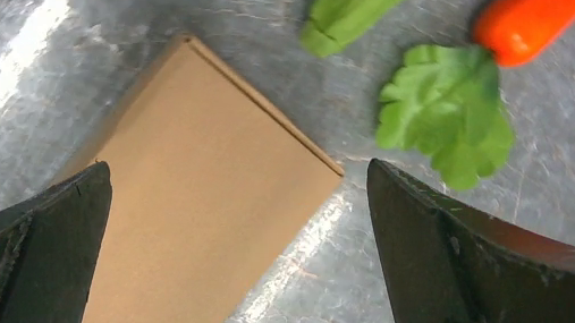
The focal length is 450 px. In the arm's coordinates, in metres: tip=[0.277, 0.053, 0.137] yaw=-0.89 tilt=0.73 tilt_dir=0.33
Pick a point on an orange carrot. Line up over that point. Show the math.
Orange carrot: pixel (525, 19)
Going straight down, the gripper lands at: (187, 122)
Error right in the image ~ 0.215 m
Error up in the image ~ 0.055 m
Image right, in the arm's axes = (cos(yaw), sin(yaw)) = (cos(-0.89), sin(-0.89)) = (0.629, -0.777)
Image up, in the arm's axes = (-sin(yaw), cos(yaw)) = (0.777, 0.629)
Move = error right * image right + error up * image up = 0.215 * (0.629, -0.777) + 0.055 * (0.777, 0.629) = (0.178, -0.132) m
New position = tip + move = (0.277, 0.053) + (0.178, -0.132) = (0.455, -0.079) m
Distance to move = sqrt(0.178**2 + (-0.132)**2) = 0.222 m
Lined up already (within 0.02 m)? 0.222 >= 0.02, so no
